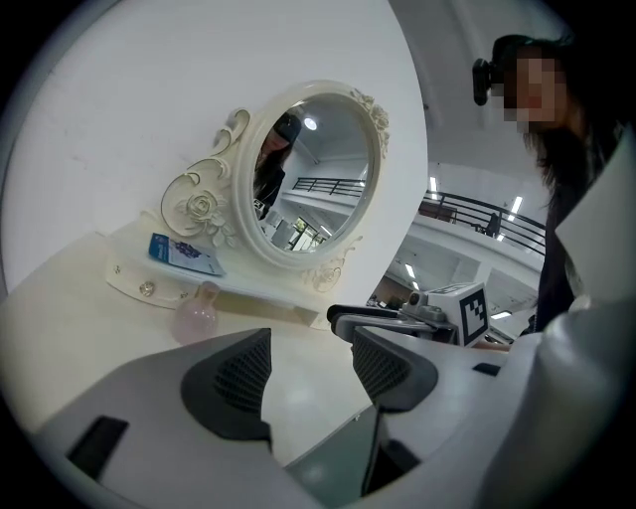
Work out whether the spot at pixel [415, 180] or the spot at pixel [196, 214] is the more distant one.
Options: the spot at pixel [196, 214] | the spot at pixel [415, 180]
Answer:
the spot at pixel [415, 180]
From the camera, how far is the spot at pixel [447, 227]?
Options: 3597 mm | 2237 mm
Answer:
2237 mm
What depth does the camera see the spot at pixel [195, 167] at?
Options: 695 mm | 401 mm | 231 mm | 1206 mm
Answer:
231 mm
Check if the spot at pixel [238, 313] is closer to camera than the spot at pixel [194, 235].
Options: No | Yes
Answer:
No
